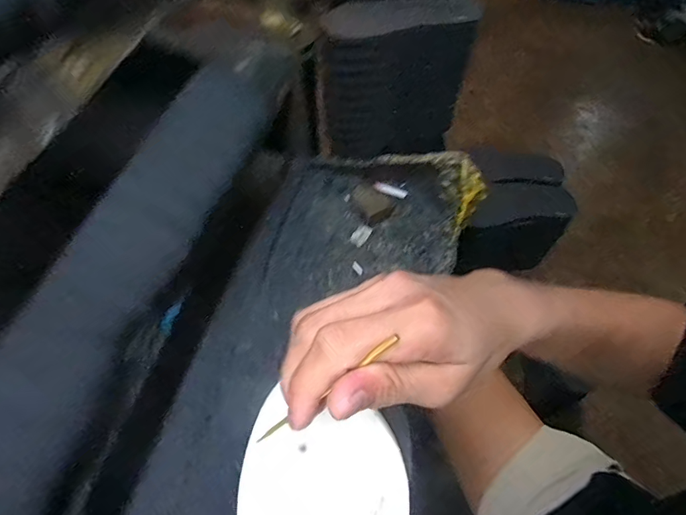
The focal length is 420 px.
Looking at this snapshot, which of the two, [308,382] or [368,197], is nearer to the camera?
[308,382]

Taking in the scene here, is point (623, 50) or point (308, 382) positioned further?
point (623, 50)

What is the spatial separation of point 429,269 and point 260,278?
0.246 m

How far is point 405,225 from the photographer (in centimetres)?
65.0

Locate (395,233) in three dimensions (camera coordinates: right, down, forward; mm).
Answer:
(80, -37, 643)

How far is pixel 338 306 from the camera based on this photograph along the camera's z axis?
21.2 cm

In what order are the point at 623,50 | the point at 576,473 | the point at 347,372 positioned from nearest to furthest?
the point at 347,372 → the point at 576,473 → the point at 623,50

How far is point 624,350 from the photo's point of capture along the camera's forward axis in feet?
1.151

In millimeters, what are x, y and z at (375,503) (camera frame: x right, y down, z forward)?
(20, 145, 259)

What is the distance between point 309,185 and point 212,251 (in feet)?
0.607

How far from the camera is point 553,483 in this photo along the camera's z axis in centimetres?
52.1

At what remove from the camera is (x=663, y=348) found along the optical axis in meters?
0.337

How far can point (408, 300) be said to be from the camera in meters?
0.199

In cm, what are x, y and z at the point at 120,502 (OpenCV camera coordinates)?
(-23.2, 25.6, 47.1)

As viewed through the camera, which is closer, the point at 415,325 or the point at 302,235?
the point at 415,325

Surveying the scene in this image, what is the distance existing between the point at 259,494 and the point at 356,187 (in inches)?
19.95

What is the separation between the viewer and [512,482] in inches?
21.20

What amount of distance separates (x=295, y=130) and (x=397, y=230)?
22.4cm

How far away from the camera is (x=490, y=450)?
55.7 cm

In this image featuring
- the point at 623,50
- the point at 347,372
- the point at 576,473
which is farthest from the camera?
the point at 623,50

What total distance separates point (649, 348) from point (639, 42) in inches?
17.47

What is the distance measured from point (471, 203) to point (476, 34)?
29.9 centimetres

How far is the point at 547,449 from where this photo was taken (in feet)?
1.762
